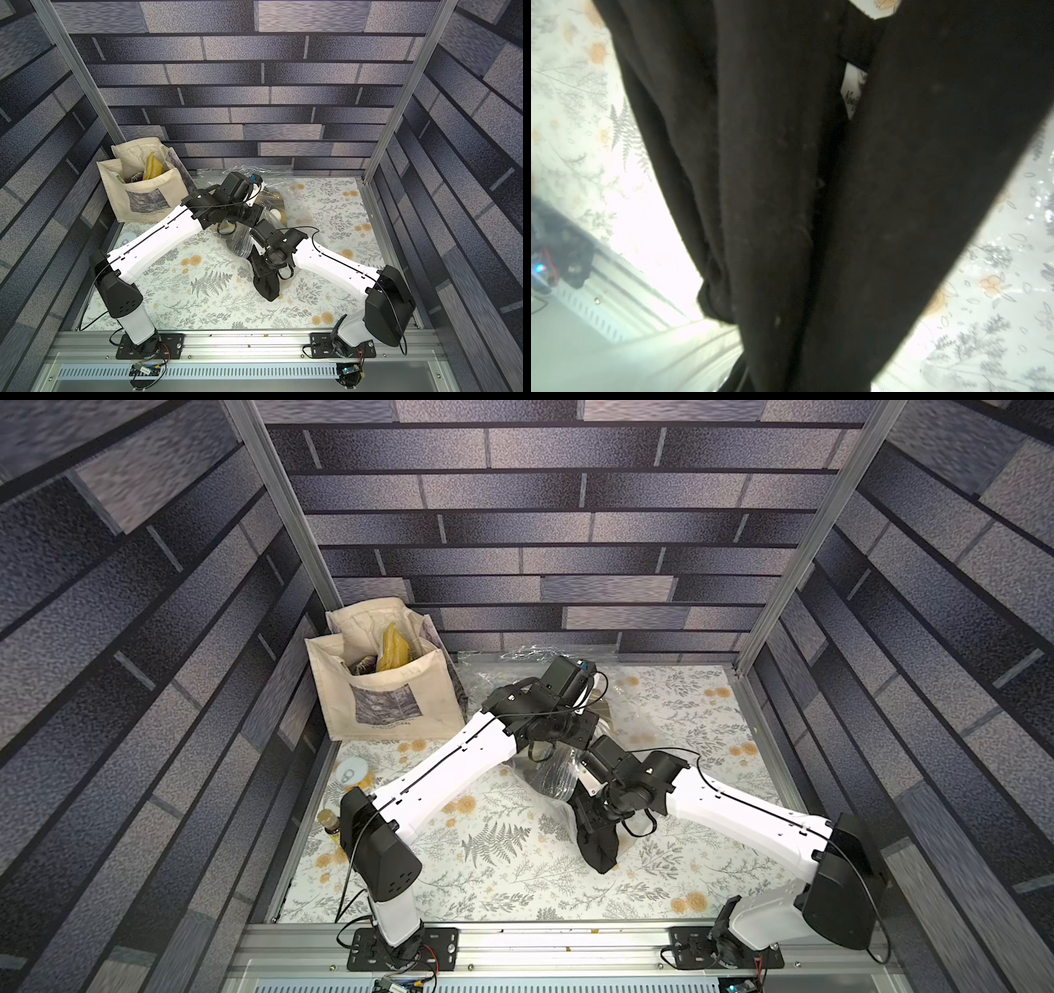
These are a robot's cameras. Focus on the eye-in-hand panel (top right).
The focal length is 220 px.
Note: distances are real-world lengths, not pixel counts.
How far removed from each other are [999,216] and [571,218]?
0.457m

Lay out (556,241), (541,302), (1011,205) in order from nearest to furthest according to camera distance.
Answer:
(1011,205), (556,241), (541,302)

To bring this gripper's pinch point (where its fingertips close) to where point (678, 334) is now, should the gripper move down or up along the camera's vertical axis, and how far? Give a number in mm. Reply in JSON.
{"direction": "down", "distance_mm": 110}

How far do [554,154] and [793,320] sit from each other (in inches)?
14.57

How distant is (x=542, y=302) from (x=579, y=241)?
0.144 meters

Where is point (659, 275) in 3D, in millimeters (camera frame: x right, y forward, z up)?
(-161, 258, -90)

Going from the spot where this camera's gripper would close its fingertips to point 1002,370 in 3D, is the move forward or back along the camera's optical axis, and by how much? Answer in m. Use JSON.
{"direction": "forward", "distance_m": 0.095}

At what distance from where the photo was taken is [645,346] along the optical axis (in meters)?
0.284

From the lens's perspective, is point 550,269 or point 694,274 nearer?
point 694,274

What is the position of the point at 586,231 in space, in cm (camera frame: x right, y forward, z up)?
(-26.8, 27.3, -4.4)

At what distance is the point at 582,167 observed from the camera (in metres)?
0.257

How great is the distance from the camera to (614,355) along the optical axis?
0.302 m

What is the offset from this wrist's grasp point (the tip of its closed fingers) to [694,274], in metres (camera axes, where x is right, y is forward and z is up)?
(-0.108, 0.151, -0.032)

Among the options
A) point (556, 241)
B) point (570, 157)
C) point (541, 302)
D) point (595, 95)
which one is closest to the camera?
point (595, 95)

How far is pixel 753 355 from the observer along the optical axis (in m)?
0.062

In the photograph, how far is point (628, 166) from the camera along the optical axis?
0.793 ft

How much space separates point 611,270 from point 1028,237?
0.430 meters

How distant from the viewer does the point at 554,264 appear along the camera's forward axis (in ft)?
0.954

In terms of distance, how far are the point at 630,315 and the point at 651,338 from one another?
40 mm

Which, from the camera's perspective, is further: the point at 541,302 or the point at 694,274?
the point at 541,302

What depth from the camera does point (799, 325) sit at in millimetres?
67

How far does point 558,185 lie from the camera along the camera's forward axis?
0.272 meters

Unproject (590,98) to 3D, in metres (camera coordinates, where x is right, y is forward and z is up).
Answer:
(-0.227, 0.238, 0.102)

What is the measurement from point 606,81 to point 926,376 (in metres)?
0.421

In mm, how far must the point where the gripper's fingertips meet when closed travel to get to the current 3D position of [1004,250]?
184

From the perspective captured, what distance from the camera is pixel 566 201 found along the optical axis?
272mm

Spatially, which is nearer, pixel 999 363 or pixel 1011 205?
pixel 1011 205
